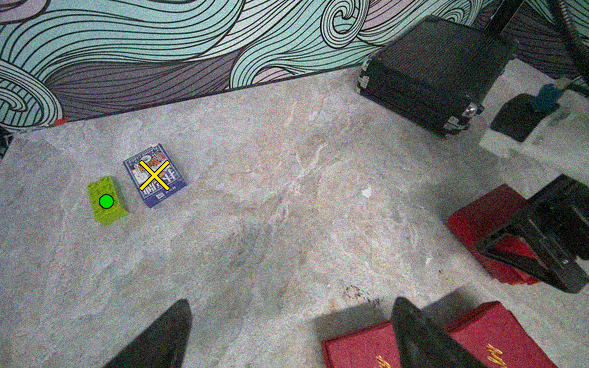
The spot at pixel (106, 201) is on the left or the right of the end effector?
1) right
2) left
2
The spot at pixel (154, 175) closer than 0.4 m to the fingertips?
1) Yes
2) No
1
